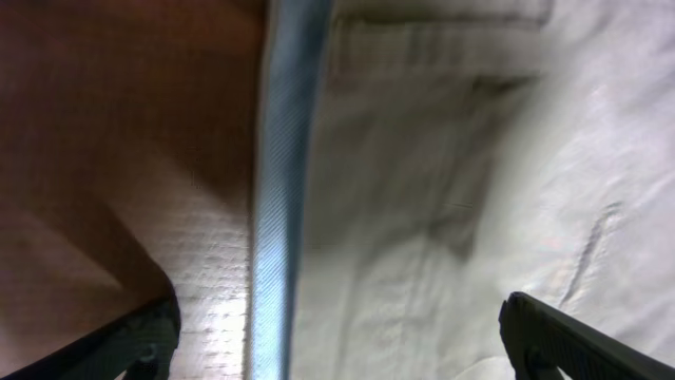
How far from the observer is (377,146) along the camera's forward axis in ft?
0.36

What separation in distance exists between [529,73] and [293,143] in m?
0.09

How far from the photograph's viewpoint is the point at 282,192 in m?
0.10

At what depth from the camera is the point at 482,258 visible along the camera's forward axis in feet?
0.46

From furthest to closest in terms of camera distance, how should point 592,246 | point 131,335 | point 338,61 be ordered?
point 592,246 → point 338,61 → point 131,335

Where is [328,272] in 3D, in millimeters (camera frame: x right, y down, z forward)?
(-4, 28, 115)

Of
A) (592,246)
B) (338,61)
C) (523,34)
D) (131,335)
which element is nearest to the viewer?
(131,335)

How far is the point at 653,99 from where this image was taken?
15.4cm

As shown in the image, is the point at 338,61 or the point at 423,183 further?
the point at 423,183

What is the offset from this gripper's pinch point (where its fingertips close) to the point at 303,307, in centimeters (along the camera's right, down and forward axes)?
(-1.2, 0.5, 1.9)

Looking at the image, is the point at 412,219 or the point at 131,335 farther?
the point at 412,219

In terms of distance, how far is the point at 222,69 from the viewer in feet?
0.28

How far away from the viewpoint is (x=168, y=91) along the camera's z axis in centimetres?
8.2

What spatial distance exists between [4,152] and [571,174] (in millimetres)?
187

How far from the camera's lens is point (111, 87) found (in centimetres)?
7.8

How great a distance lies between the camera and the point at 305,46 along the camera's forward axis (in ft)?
0.30

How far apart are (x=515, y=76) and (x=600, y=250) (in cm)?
10.9

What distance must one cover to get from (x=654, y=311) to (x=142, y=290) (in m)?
0.28

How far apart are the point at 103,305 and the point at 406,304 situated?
0.10m

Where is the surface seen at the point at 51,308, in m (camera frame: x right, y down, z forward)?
(-0.074, 0.030, 0.086)

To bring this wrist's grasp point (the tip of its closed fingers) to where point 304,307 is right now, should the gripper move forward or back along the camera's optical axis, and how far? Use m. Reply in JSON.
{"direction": "forward", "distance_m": 0.019}

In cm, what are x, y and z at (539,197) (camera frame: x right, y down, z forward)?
(8.3, 0.3, 14.3)

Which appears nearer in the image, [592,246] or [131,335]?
[131,335]

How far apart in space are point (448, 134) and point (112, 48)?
0.10 m

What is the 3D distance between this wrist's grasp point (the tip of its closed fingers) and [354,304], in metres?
0.03

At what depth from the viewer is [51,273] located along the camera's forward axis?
0.08m

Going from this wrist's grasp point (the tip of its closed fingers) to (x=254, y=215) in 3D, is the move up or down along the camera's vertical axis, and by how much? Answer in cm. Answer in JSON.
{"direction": "up", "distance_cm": 2.6}
